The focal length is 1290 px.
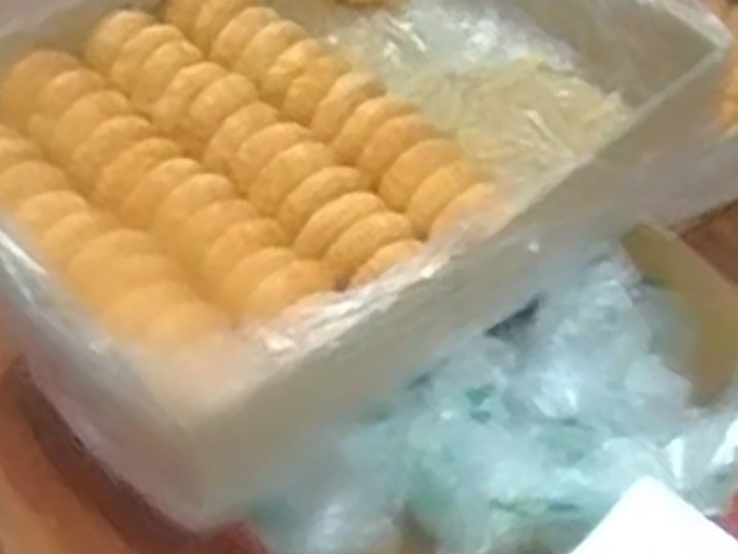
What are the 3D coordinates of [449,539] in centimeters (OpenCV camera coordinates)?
(4.5, 14.7, 72.0)

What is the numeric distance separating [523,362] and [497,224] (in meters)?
0.086

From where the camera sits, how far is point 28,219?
77.3 centimetres

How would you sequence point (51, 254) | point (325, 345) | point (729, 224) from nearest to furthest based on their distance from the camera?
point (325, 345) < point (51, 254) < point (729, 224)

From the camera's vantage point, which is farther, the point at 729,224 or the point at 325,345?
the point at 729,224

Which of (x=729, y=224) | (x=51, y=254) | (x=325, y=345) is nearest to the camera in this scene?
(x=325, y=345)

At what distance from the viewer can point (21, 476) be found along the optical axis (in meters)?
0.870

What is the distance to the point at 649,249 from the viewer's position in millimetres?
851

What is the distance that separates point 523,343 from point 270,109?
0.222m

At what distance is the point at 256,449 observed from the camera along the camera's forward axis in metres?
0.687

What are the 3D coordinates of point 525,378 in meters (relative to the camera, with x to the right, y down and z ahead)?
(0.092, 0.059, 0.756)

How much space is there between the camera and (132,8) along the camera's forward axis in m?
0.880

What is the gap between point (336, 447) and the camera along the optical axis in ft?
2.278

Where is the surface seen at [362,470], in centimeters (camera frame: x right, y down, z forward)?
(-0.4, 10.6, 70.7)

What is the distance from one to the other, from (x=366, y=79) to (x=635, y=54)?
18.7 cm

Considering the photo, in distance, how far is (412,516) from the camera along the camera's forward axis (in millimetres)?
724

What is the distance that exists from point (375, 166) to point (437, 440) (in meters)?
0.187

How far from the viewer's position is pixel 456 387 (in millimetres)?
758

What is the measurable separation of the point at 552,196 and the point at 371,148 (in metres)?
0.128

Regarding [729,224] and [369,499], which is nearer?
[369,499]

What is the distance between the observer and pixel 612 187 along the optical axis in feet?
2.550

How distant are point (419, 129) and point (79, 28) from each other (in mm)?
244
